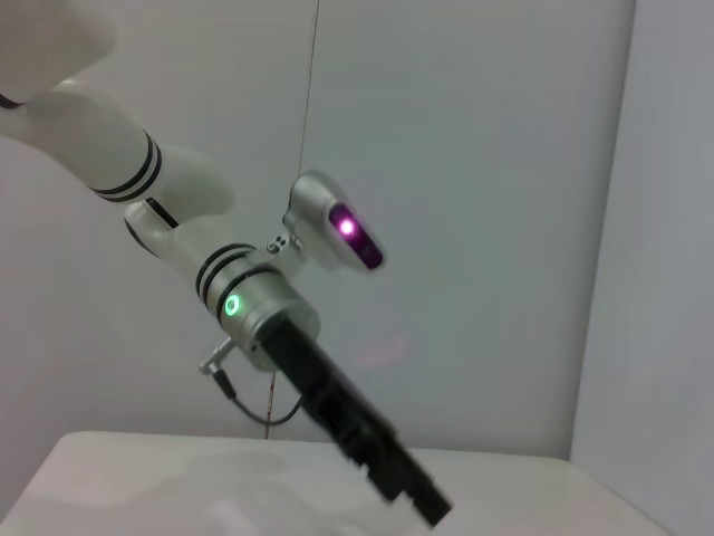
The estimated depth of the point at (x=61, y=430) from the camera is 77.0cm.
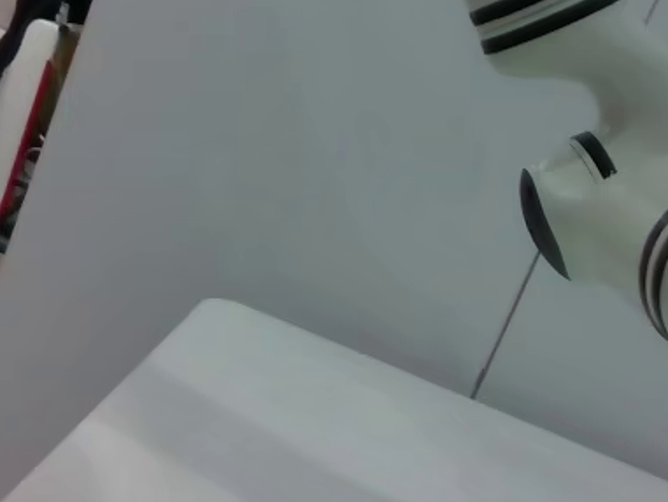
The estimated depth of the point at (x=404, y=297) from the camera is 81.8cm.
